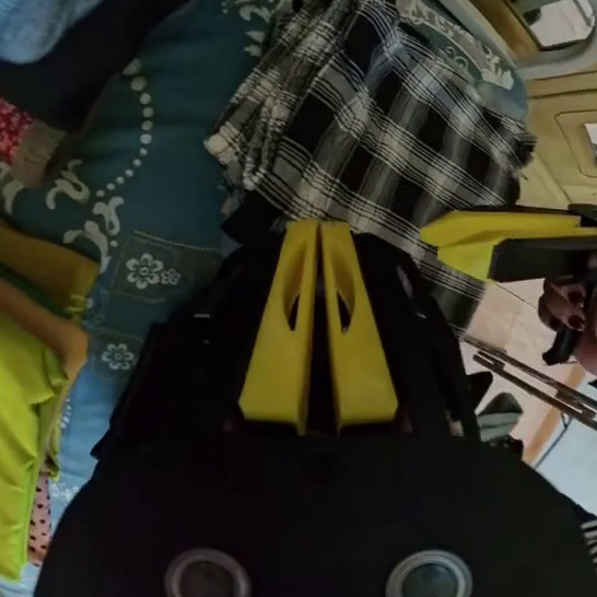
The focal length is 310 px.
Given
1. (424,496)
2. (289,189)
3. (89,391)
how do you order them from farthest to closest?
(89,391), (289,189), (424,496)

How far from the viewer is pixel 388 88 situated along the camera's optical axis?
315mm

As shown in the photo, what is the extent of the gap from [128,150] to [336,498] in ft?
1.390

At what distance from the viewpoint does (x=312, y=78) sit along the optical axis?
0.874ft

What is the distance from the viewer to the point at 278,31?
26.8cm

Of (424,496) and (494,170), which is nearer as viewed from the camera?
(424,496)

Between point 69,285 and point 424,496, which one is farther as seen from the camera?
point 69,285

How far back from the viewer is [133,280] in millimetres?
395

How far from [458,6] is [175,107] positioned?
1.841 ft

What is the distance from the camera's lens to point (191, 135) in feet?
1.148

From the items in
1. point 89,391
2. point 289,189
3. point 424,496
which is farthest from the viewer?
point 89,391

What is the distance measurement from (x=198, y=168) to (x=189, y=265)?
5.24 inches

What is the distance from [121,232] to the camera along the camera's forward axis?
36.7 cm

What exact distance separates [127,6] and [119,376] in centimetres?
47.8

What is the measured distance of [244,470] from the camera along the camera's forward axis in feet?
0.176

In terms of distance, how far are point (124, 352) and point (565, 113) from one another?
1.247m

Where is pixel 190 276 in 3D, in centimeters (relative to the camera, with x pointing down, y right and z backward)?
(-2.8, -15.3, -42.1)

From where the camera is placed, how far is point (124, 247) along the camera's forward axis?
374mm

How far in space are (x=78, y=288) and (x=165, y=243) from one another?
134mm

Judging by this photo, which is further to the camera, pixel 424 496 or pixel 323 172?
pixel 323 172

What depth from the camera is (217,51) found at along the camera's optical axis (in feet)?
1.030

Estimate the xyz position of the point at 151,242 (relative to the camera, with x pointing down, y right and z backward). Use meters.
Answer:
(-0.069, -0.201, -0.385)

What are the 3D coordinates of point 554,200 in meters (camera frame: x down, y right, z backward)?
(-0.414, 1.250, -1.106)
